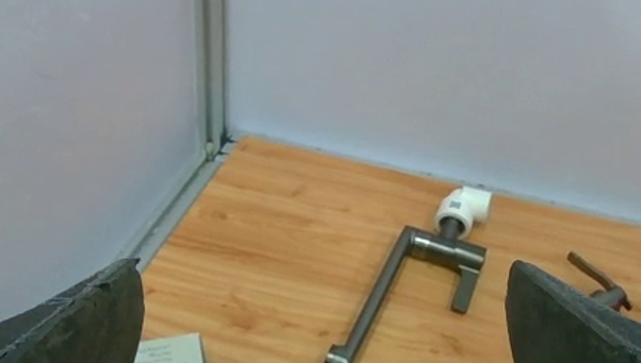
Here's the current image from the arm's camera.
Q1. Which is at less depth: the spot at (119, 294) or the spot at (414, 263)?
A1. the spot at (119, 294)

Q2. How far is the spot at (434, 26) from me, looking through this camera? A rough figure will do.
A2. 67 cm

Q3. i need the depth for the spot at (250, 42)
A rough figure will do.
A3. 74 cm

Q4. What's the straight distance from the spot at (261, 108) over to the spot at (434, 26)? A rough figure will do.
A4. 24 cm

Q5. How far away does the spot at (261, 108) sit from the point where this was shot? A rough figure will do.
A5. 78 cm

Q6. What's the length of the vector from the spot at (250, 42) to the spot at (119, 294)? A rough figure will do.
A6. 64 cm

